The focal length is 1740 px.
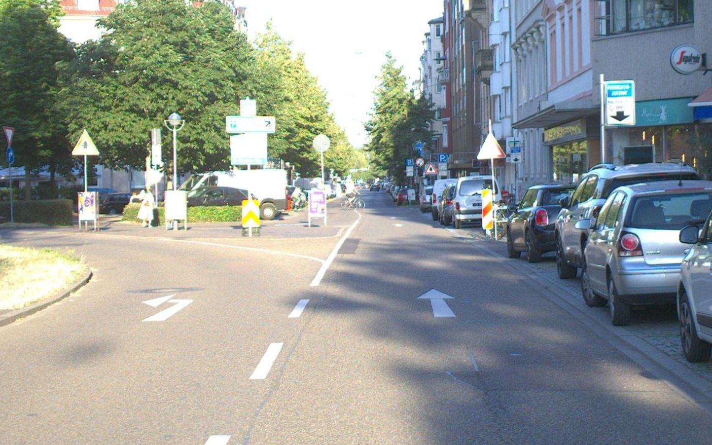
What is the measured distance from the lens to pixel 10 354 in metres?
16.5

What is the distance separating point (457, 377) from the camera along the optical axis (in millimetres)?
14122

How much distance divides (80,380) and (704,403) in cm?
500

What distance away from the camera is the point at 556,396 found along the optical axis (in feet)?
42.1

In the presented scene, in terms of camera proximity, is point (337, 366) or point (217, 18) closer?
point (337, 366)

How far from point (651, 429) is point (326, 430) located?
2.08 meters

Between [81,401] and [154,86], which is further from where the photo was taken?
[154,86]

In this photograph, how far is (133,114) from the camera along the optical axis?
7107cm

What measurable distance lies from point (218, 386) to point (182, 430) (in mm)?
2435

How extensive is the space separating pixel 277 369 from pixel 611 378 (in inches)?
111

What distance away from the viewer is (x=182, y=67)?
6985cm

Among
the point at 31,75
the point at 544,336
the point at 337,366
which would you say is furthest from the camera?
the point at 31,75

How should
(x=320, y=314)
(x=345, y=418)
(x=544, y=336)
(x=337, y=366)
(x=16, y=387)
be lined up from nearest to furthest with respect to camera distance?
1. (x=345, y=418)
2. (x=16, y=387)
3. (x=337, y=366)
4. (x=544, y=336)
5. (x=320, y=314)

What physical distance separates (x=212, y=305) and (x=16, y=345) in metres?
5.61

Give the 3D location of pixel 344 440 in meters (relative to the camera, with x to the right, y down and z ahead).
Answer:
(-0.07, 1.32, 10.64)

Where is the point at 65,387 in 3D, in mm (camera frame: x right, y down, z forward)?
(-2266, 1279, 13643)

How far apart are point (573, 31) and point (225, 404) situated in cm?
5607

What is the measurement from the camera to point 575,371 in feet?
46.9

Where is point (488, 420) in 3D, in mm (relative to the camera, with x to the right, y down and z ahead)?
(877, 1304, 11518)

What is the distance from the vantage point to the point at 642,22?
51721 millimetres

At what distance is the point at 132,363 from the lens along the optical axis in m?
15.4

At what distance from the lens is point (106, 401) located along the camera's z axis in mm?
12704
